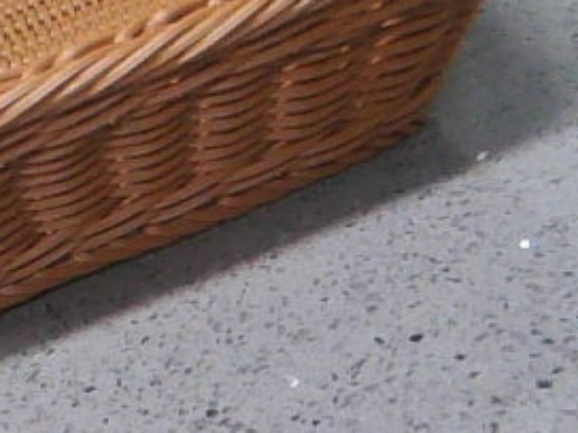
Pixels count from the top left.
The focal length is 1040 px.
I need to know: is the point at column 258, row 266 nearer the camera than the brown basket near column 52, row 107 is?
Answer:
no
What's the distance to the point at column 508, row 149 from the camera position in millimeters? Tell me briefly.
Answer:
Around 270 millimetres.
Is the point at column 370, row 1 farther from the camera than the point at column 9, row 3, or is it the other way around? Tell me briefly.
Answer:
The point at column 9, row 3, by depth.
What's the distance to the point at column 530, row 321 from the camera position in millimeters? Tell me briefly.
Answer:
About 213 millimetres.
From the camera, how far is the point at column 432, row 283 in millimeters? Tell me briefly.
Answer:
231 millimetres or so.
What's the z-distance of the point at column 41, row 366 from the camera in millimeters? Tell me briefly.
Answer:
I'd say 243 millimetres.
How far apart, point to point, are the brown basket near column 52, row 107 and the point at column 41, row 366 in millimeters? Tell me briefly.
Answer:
Around 66 millimetres, point to point.
